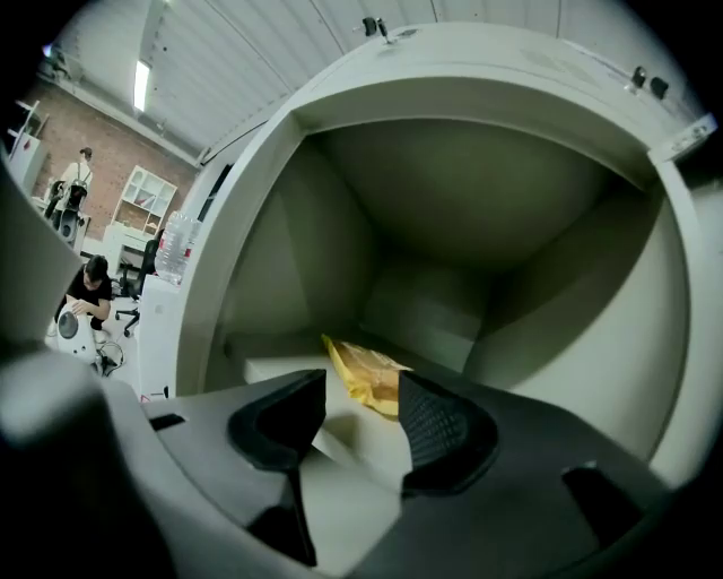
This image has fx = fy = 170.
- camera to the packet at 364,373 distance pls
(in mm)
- Depth: 139 millimetres.
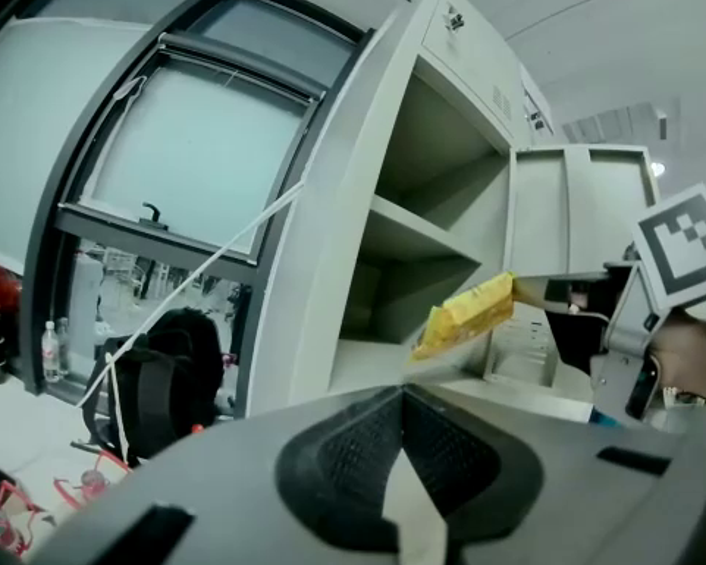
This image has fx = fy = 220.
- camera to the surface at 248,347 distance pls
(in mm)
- Depth: 775 millimetres.
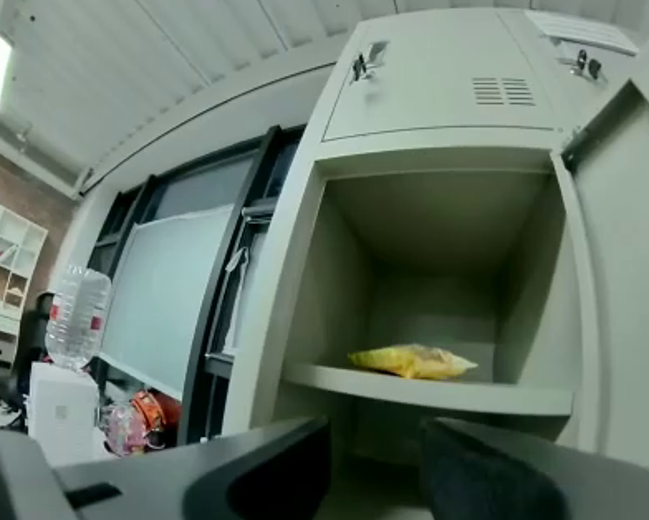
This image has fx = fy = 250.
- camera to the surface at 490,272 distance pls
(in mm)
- Depth: 469 millimetres.
